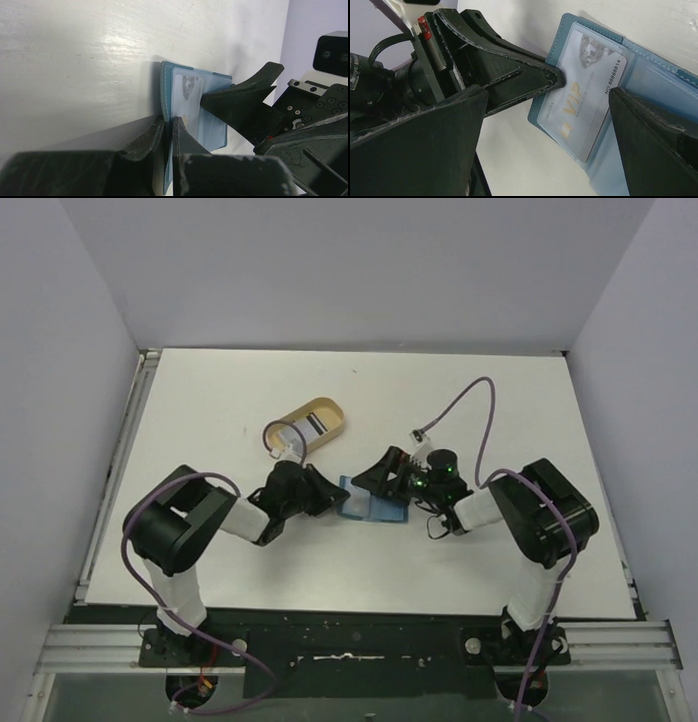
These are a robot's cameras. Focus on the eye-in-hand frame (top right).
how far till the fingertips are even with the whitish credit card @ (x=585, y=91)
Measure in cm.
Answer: 1.4
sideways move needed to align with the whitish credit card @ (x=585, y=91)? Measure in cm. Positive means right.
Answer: +2.7
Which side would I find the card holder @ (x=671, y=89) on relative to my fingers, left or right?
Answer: right
